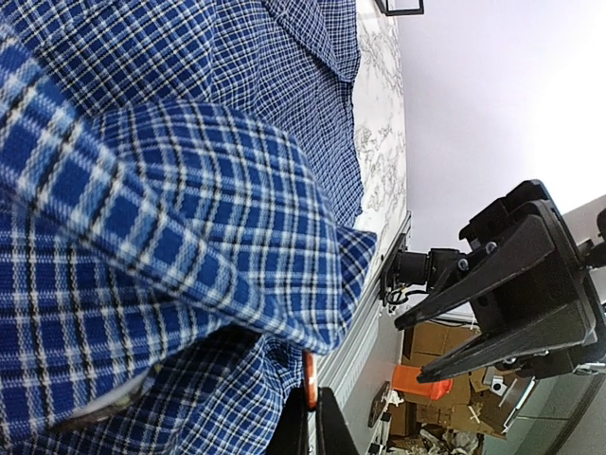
Q1. how far is the spot at pixel x=530, y=300 from the spot at pixel x=328, y=118 in real life
Answer in cm. Just the number.
A1. 21.4

Q2. The spot at pixel x=426, y=93 or the spot at pixel x=516, y=354, which one's closer?
A2. spot at pixel x=516, y=354

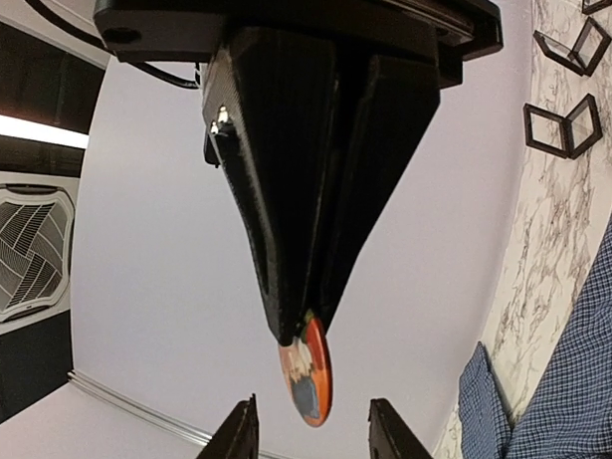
Q3. how far is the spot at pixel x=350, y=423 from the spot at pixel x=144, y=453 in real life
Answer in cm. Just the number.
A3. 47.0

Q4. The spot at pixel x=497, y=339 or the spot at pixel x=503, y=206, which one's closer?
A4. spot at pixel x=497, y=339

